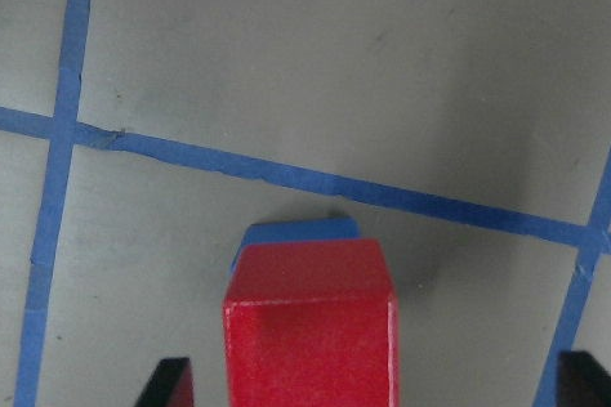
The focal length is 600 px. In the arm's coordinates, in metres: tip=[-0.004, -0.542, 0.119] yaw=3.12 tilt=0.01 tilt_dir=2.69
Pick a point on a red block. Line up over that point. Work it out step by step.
Red block: pixel (311, 307)
Spot straight below the gripper: (367, 353)
Gap right in the picture ≈ -0.015 m
Gap up in the picture ≈ 0.015 m
Picture right, in the arm's axes = (cos(yaw), sin(yaw)) = (cos(3.12), sin(3.12)) = (-1.000, 0.022)
Picture up, in the arm's axes = (-sin(yaw), cos(yaw)) = (-0.022, -1.000)
Move = gap right · picture right + gap up · picture up = -0.015 · (-1.000, 0.022) + 0.015 · (-0.022, -1.000) = (0.015, -0.015) m
Target = tip + move = (-0.004, -0.542) + (0.015, -0.015) = (0.011, -0.557) m
Length of the move = √(0.015² + (-0.015)²) = 0.021 m
Lined up before the move (within 0.02 m)? 0.021 ≥ 0.02, so no
